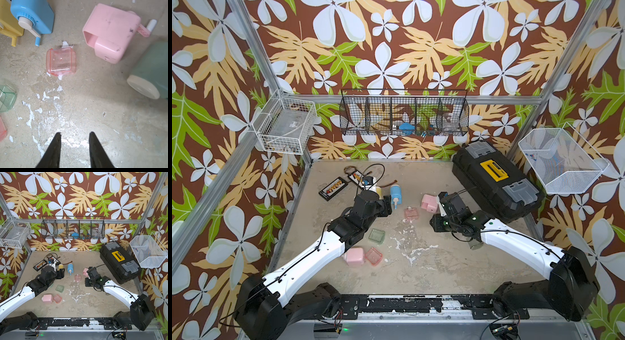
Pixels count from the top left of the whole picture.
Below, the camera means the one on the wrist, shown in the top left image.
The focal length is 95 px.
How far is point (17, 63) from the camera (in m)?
0.273
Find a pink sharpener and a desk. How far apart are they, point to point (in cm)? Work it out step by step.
Pink sharpener: pixel (110, 32), depth: about 14.7 cm
Desk: pixel (114, 131), depth: about 18.4 cm
Gap in the image plane: about 16.3 cm
Depth gap = 18.4 - 14.7 = 3.7 cm
Total distance = sqrt(gap in the image plane^2 + depth gap^2) = sqrt(16.3^2 + 3.7^2) = 16.7 cm
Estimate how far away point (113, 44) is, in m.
0.144
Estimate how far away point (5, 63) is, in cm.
28.8
